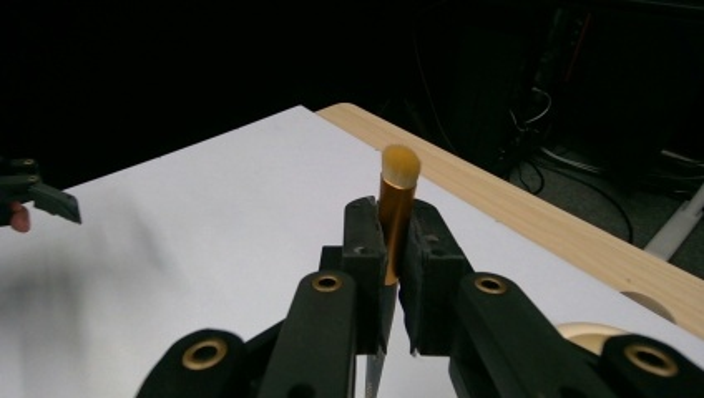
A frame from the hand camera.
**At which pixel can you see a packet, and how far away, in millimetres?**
This image doesn't seem to have a packet in it.

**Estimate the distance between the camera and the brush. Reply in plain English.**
The depth is 88 millimetres.

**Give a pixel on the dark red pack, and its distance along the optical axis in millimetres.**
The camera can't see the dark red pack from here.

